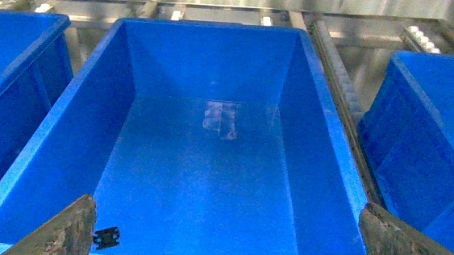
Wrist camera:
<question>Is the small black clip within a radius of 87cm around the gripper fingertips?</question>
<answer>yep</answer>
